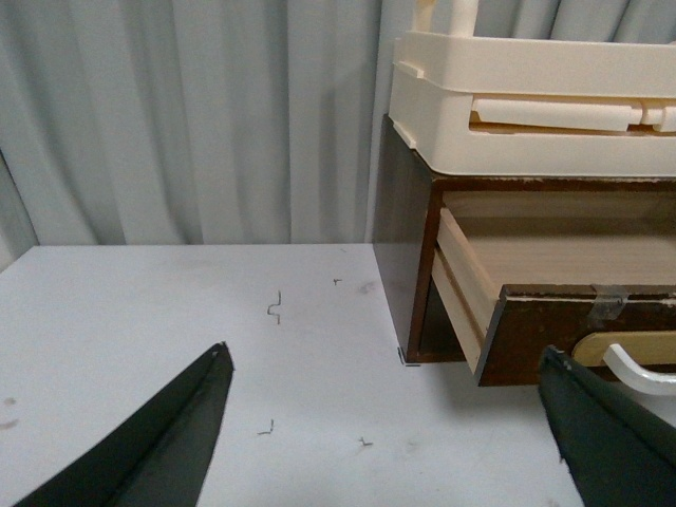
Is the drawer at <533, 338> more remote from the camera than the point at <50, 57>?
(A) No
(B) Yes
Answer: (A) No
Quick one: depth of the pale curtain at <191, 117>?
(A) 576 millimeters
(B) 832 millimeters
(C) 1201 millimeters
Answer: (A) 576 millimeters
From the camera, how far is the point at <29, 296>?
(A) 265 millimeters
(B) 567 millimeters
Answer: (B) 567 millimeters
